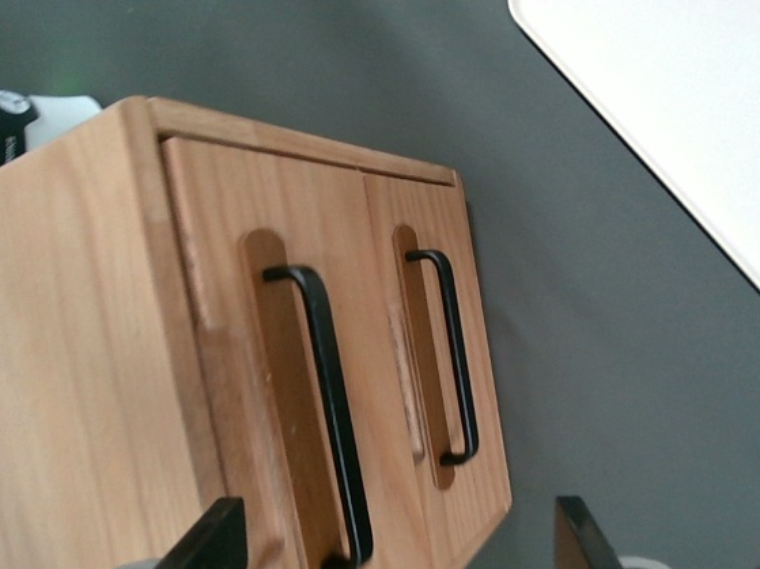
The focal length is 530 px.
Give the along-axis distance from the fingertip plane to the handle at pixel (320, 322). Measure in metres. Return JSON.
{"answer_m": 0.117}
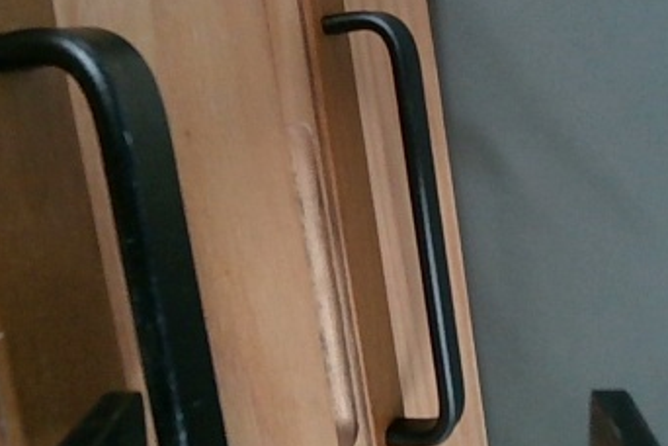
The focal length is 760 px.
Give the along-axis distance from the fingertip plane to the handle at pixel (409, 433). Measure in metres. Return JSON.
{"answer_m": 0.129}
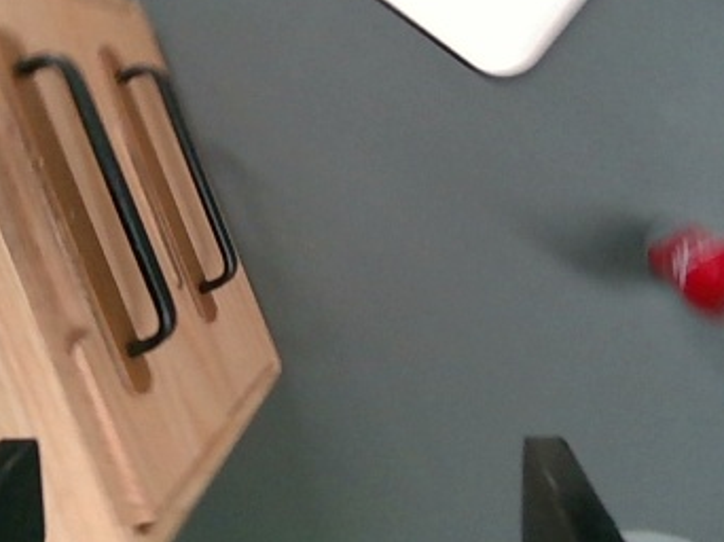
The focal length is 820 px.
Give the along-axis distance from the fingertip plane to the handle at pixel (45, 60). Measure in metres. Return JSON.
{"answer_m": 0.289}
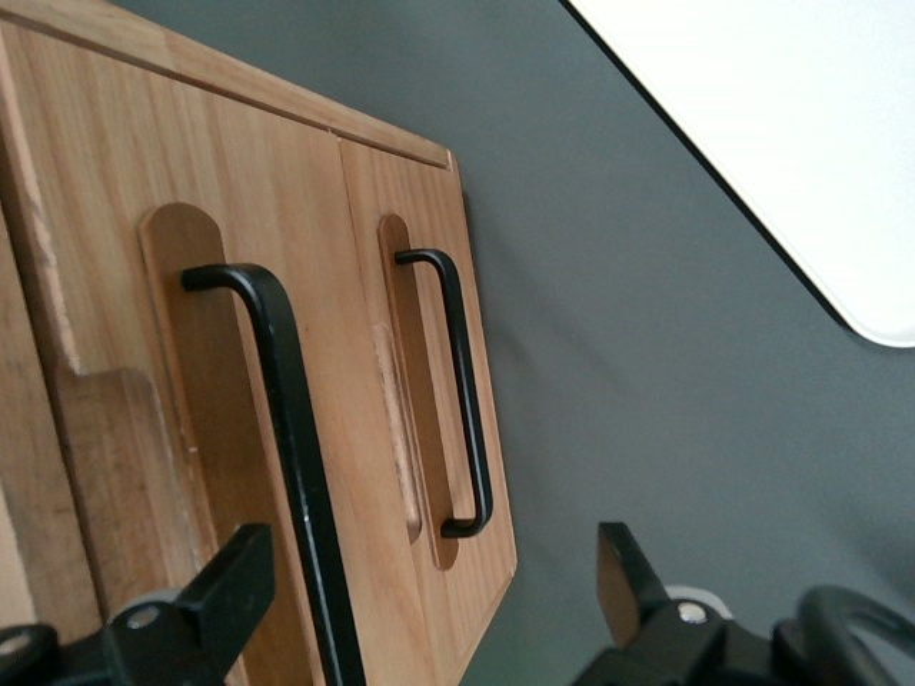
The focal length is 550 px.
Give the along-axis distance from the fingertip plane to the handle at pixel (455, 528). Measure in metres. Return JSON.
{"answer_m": 0.159}
